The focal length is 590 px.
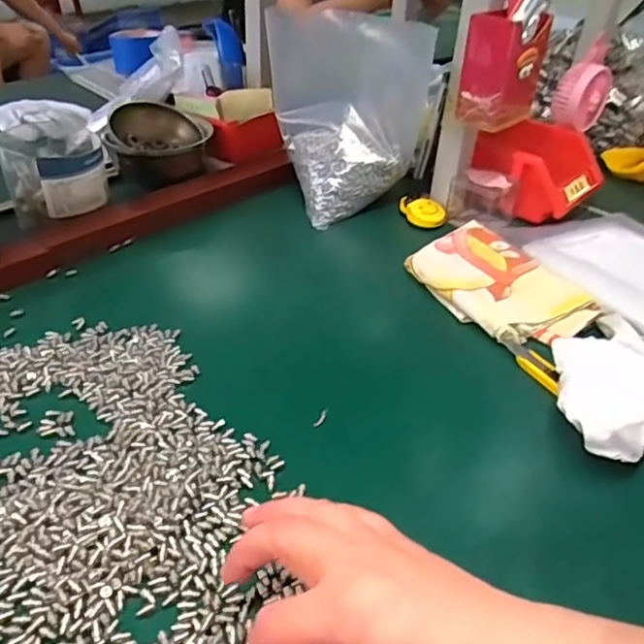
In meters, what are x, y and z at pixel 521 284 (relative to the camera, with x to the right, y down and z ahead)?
(0.182, -0.034, 0.543)

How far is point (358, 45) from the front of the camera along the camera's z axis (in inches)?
24.28

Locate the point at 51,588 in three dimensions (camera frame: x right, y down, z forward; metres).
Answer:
(-0.145, 0.143, 0.319)

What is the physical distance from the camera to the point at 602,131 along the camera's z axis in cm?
86.7

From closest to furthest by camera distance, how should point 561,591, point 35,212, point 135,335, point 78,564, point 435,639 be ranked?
1. point 435,639
2. point 78,564
3. point 561,591
4. point 135,335
5. point 35,212

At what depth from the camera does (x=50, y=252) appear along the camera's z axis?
563 mm

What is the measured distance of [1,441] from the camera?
0.402 m

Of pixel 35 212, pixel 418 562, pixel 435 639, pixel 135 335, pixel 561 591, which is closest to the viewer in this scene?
pixel 435 639

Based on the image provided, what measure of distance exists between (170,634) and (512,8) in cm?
59.9

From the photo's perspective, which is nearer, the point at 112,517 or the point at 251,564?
the point at 251,564

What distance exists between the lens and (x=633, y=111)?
832mm

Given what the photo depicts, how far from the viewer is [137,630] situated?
0.306 meters

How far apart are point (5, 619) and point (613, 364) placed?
0.407m

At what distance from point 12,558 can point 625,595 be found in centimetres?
36.3

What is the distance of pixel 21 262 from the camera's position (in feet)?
1.781

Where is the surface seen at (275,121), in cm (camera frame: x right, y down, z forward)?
(-5.4, -23.6, 69.9)

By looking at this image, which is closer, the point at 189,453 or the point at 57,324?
the point at 189,453

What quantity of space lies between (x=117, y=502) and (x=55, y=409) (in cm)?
10.7

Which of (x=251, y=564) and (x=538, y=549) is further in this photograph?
(x=538, y=549)

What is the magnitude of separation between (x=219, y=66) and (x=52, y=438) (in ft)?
2.104

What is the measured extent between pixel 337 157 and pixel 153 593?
490 millimetres

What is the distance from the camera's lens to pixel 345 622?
241mm

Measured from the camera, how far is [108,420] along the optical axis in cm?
42.0
